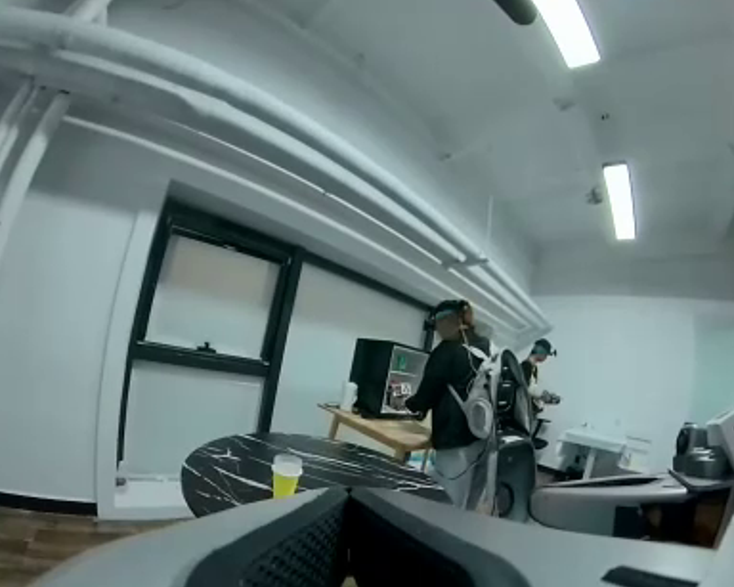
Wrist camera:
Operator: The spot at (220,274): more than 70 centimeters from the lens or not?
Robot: Yes.
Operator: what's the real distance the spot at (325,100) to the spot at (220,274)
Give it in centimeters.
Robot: That's roughly 139.7 centimeters.
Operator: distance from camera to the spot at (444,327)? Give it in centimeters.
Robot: Depth: 153.4 centimeters.
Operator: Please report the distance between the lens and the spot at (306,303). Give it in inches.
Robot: The depth is 83.3 inches.
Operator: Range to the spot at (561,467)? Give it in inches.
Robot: Roughly 114.8 inches.
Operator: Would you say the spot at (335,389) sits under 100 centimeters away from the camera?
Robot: No.
